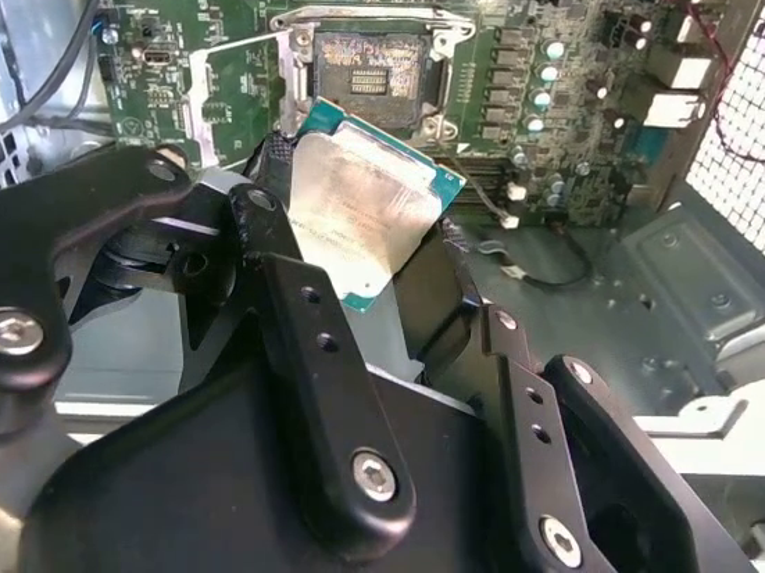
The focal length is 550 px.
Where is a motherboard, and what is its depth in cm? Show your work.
Pixel: (522, 42)
Opposite edges: (99, 67), (717, 67)
Size in pixels = 717 - 99 = 618 px
True size ≈ 30.5 cm
Distance from the camera = focal length · true size / size in pixels = 550 · 30.5 / 618 = 27.1 cm
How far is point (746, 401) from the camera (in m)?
0.215
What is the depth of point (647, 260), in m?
0.275
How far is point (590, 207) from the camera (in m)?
0.337
